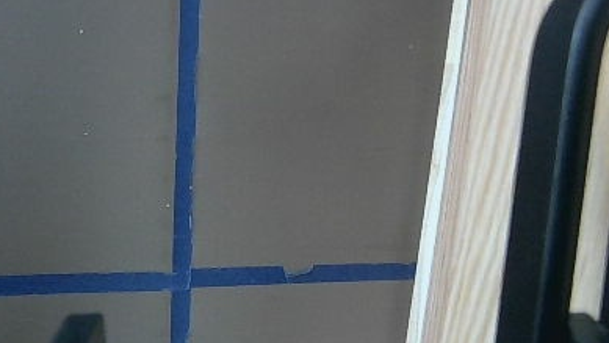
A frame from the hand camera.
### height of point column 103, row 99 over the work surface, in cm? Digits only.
0.0

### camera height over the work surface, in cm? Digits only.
36.4

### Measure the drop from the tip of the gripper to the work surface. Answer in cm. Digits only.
21.7

